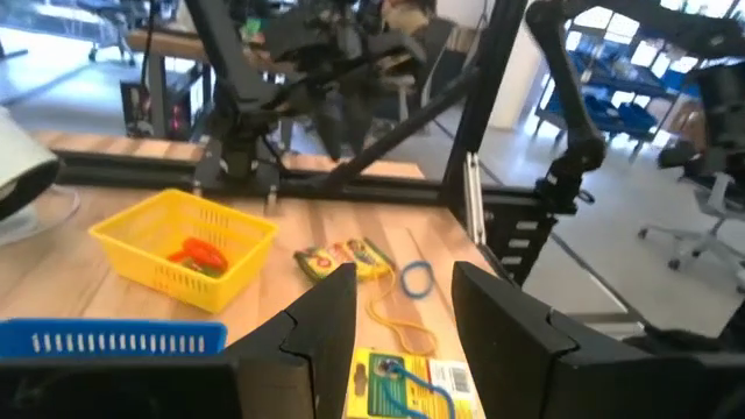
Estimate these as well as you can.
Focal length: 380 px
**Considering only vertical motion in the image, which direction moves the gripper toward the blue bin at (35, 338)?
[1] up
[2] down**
2

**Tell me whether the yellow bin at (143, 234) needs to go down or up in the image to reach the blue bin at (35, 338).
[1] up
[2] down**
2

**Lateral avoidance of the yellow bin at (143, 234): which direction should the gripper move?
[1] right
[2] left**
1

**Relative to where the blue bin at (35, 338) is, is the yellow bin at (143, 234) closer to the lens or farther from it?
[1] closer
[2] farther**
2

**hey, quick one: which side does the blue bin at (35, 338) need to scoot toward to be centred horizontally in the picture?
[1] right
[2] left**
1

